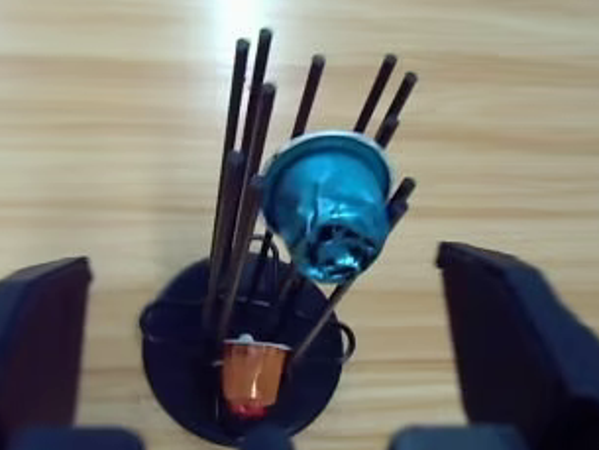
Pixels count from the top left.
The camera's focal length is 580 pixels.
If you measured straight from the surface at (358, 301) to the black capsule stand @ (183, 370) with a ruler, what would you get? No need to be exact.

11 cm

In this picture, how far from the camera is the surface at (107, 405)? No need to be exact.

29 cm

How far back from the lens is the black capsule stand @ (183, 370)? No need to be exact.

30 cm

